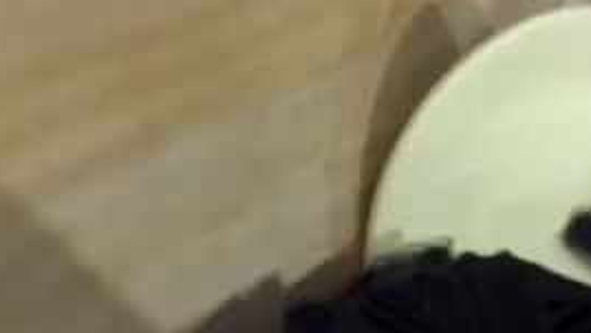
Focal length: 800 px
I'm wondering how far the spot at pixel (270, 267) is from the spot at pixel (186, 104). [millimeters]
As the crow flies, the spot at pixel (186, 104) to the spot at pixel (270, 267) is 43 mm.

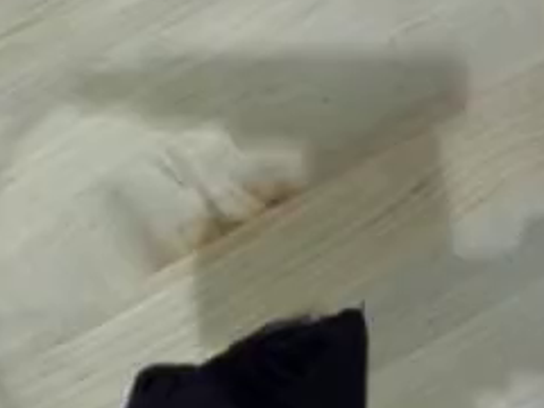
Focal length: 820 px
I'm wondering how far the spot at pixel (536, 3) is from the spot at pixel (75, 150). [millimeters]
As the crow flies, the spot at pixel (75, 150) to the spot at pixel (536, 3) is 220 mm.

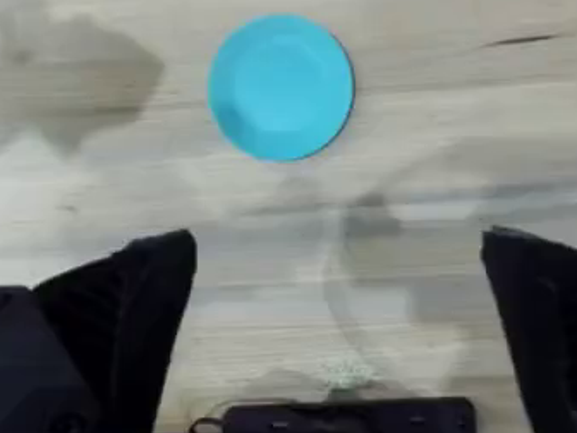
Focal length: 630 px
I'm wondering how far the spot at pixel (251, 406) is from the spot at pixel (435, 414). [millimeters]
As the crow flies, the spot at pixel (435, 414) to the spot at pixel (251, 406) is 146 mm.

